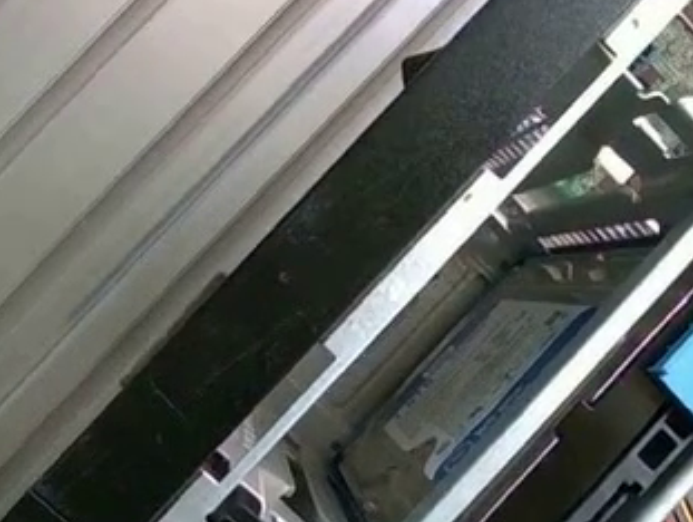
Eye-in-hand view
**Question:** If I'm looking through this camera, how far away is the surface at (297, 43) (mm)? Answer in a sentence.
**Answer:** In camera coordinates, the surface at (297, 43) has a depth of 334 millimetres.

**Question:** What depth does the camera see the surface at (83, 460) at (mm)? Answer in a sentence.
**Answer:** From the look of it, the surface at (83, 460) is 148 millimetres from the camera.

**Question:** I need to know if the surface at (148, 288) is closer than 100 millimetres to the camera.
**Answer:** no

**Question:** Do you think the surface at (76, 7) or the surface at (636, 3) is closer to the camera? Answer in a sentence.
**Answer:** When the surface at (76, 7) and the surface at (636, 3) are compared by distance to the camera, the closer is the surface at (636, 3).

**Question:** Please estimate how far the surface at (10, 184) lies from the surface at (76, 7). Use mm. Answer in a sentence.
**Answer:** The estimated distance from the surface at (76, 7) to the surface at (10, 184) is 67 millimetres.

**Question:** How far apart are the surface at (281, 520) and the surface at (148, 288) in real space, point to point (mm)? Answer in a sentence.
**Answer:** The distance separating the surface at (281, 520) and the surface at (148, 288) is roughly 159 millimetres.

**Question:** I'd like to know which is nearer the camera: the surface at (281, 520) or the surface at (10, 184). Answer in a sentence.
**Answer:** Comparing the surface at (281, 520) with the surface at (10, 184), the nearer to the camera is the surface at (281, 520).

